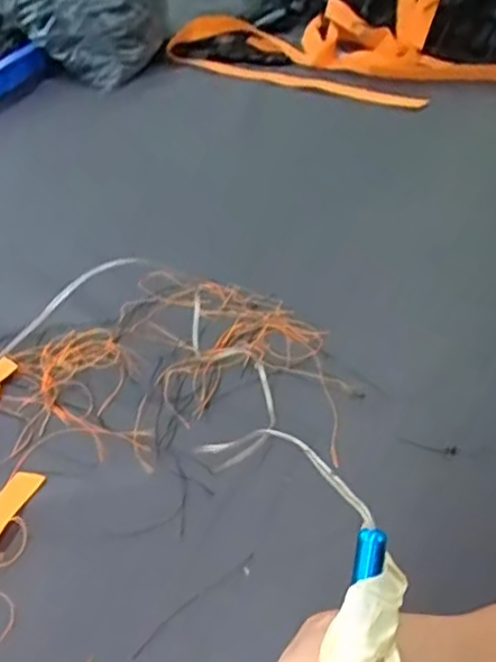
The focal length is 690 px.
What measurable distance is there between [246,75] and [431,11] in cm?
23.7

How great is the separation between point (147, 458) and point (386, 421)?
143mm

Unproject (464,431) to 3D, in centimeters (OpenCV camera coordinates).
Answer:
(12.5, 5.8, 38.8)

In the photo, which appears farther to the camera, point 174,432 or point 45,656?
point 174,432

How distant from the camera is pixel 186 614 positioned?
0.314 m

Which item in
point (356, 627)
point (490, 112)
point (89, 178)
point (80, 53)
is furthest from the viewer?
point (89, 178)

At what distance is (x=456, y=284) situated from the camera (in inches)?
37.83

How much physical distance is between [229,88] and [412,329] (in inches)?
17.21

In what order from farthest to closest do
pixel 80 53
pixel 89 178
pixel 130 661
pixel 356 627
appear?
pixel 89 178 → pixel 80 53 → pixel 130 661 → pixel 356 627

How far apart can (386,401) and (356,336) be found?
2.342 ft

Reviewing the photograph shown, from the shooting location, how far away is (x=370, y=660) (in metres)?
0.189

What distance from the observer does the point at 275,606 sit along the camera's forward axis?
0.314m

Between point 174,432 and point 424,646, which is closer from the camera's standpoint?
point 424,646

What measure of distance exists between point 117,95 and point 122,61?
0.208ft

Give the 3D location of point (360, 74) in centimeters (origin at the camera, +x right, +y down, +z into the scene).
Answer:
(13.6, -29.7, 87.2)

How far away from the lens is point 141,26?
92.8 centimetres

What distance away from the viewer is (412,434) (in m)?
0.392

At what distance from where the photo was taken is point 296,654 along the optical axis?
0.693 feet

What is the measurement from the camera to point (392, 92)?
0.810 m

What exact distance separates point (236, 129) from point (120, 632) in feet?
2.442

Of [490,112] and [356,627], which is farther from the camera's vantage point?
[490,112]

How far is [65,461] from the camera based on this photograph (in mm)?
405

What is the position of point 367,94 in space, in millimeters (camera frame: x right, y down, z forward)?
(136, -259, 822)
